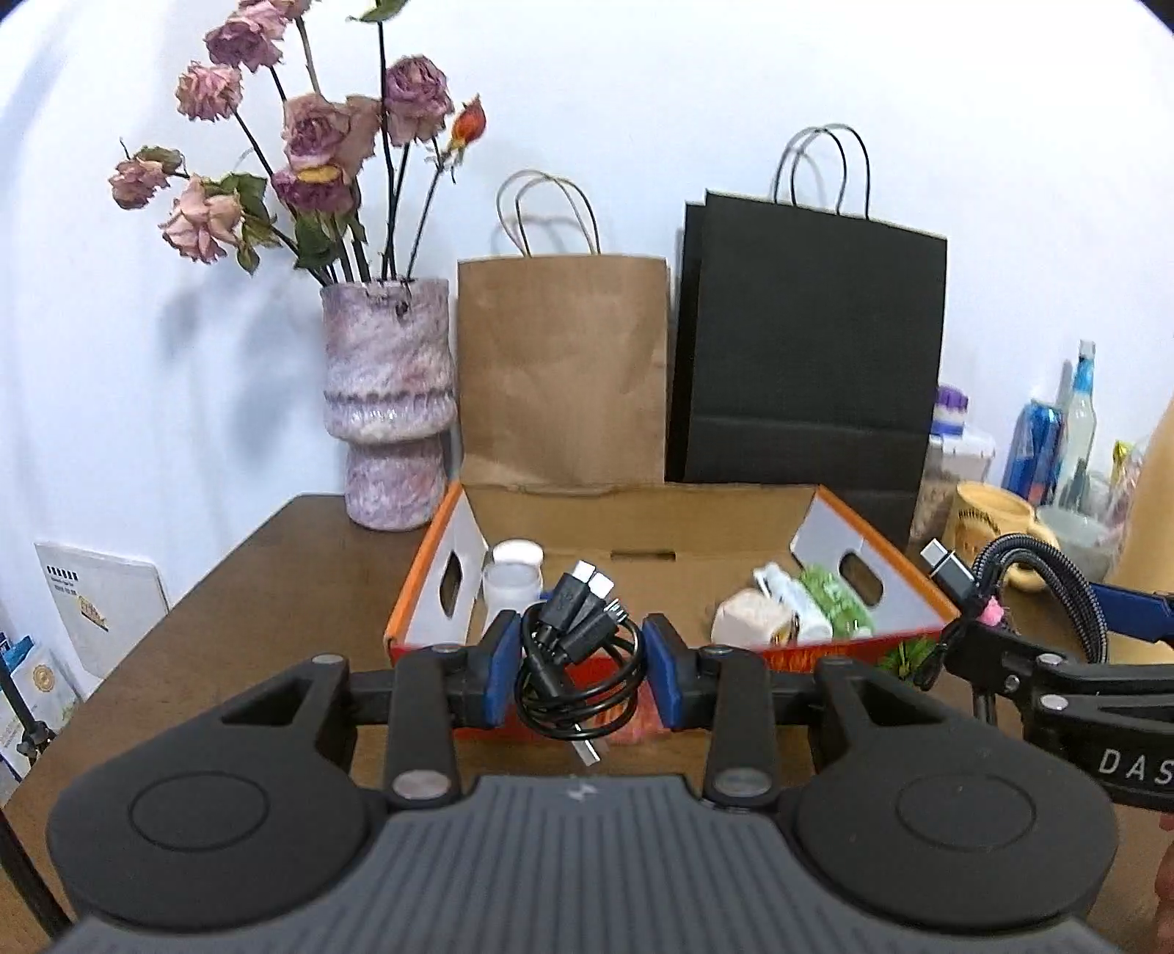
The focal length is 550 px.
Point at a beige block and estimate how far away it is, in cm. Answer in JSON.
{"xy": [749, 621], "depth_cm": 34.5}
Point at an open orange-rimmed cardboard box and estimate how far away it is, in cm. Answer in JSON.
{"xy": [434, 558], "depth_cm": 34.9}
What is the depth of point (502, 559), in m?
0.451
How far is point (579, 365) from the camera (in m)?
0.514
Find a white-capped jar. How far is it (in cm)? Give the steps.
Location: (514, 577)
Edge pixels: (481, 585), (543, 585)
Apparent span = 543 - 481 = 62 px
True span ≈ 4.6 cm
Distance from the camera = focal length × true span / apparent span = 550 × 4.6 / 62 = 40.8 cm
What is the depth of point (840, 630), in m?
0.349
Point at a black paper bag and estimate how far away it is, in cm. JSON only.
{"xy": [808, 353], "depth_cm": 45.9}
